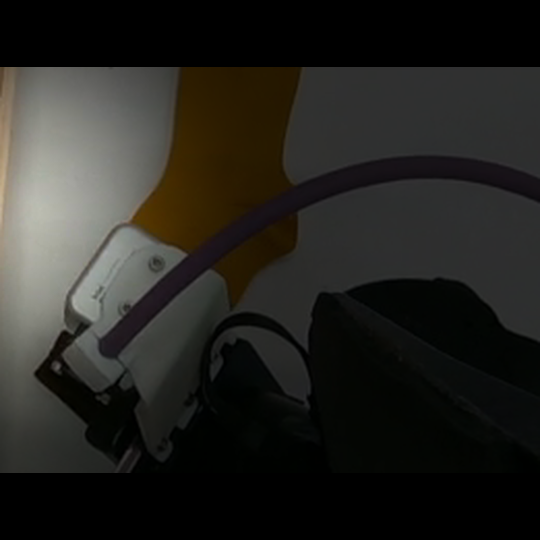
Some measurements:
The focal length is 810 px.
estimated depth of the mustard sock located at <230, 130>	0.520 metres
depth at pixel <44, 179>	0.449 metres
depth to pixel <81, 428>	0.429 metres
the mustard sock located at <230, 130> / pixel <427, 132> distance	0.175 metres
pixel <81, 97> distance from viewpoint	0.475 metres
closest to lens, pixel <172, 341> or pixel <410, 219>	pixel <172, 341>
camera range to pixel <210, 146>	0.508 metres
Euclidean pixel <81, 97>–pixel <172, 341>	0.243 metres
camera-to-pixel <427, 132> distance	0.625 metres
